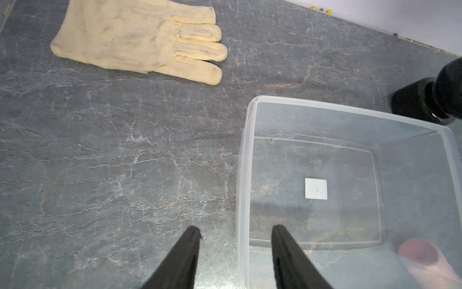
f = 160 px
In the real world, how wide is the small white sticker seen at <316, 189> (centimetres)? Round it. Width-wise, the small white sticker seen at <316, 189> comes in at 4 centimeters.
